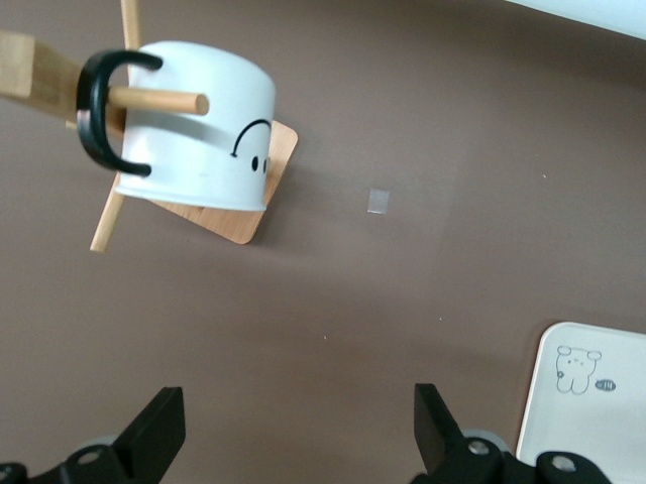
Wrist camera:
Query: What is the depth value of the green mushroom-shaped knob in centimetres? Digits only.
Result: Not in view
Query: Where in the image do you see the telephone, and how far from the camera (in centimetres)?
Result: Not in this picture
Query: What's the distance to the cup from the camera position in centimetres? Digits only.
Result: 21.5
